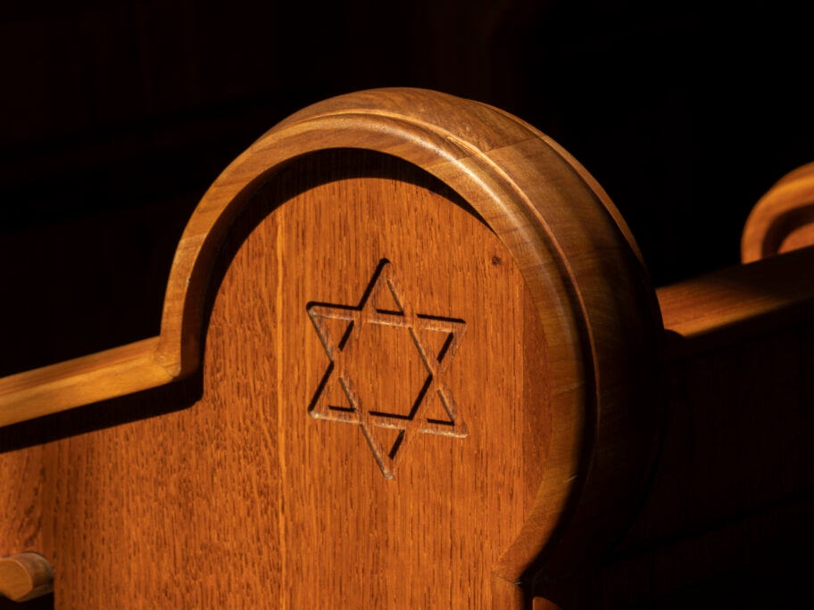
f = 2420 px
Prompt: Width of the carved star of david please. Tell me briefly.
Response: The carved star of david is roughly 0.08 meters across.

Prompt: What's the depth to the carved star of david? Tell me briefly.
Response: Along the camera's viewing axis, the carved star of david is 1.26 meters out.

